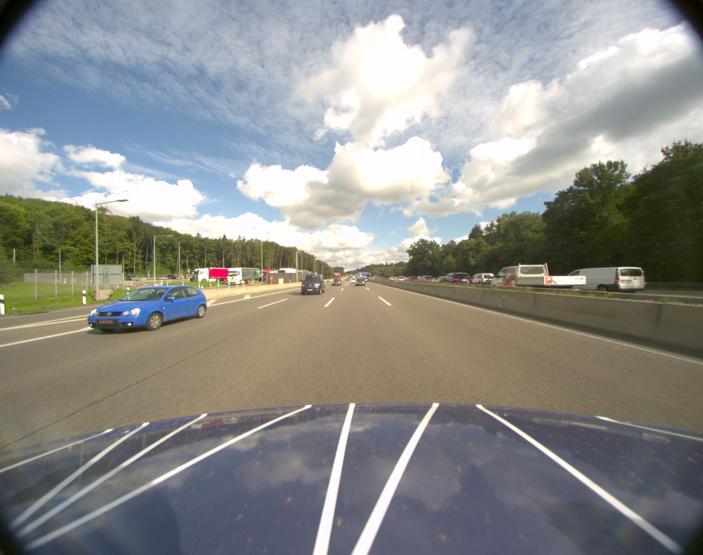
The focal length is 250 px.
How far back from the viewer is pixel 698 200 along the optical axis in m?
25.5

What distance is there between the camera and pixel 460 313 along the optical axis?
10.4m

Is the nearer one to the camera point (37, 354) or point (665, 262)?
point (37, 354)

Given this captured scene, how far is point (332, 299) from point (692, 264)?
120 ft

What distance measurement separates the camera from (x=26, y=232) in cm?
7582

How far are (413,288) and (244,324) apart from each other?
2009 centimetres

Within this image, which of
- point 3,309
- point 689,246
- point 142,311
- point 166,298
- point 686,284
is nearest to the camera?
point 142,311

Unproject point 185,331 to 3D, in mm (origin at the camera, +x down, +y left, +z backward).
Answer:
(1735, 5631, -8323)

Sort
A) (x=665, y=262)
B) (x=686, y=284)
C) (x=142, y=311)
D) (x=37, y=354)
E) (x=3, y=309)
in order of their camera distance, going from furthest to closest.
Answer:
(x=665, y=262)
(x=686, y=284)
(x=3, y=309)
(x=142, y=311)
(x=37, y=354)

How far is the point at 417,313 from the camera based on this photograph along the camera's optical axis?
11.0 meters

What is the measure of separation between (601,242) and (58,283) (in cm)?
6181

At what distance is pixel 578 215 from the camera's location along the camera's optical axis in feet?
130

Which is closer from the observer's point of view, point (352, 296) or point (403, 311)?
point (403, 311)

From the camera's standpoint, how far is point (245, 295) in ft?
87.3

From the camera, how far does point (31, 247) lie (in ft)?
256

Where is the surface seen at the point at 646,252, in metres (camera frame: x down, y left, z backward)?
(-3.32, -35.45, -29.77)

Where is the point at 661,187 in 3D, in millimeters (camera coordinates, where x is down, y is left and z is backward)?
(-11590, -38650, -30871)

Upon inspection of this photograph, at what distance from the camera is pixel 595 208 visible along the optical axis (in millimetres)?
35996

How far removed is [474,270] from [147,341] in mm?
78820

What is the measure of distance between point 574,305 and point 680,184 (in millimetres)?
36943

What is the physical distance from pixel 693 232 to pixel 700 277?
5.97 m

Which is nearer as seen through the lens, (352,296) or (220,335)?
(220,335)

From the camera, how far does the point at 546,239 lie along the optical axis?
45197 millimetres
